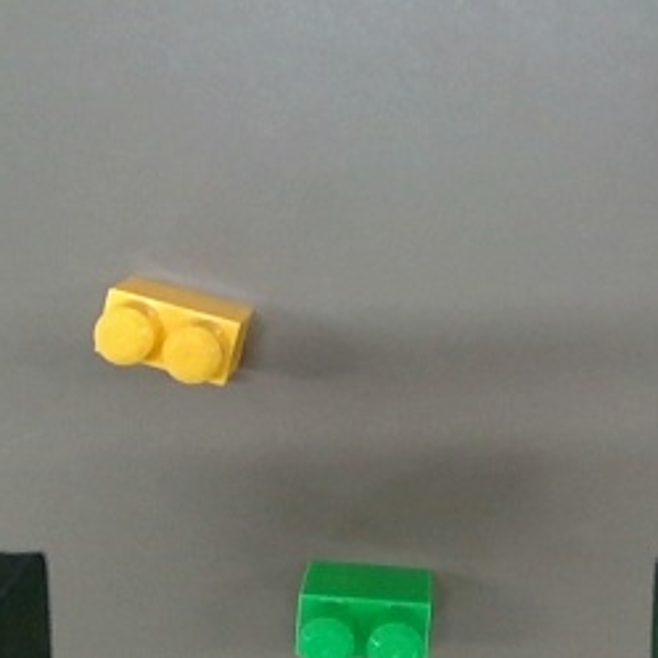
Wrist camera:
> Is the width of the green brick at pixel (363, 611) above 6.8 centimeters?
nope
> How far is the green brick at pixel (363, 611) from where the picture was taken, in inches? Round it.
19 inches
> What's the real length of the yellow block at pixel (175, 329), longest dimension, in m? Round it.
0.06 meters
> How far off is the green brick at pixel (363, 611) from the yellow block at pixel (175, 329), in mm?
160 millimeters
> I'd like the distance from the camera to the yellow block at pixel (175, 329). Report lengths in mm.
468 millimeters
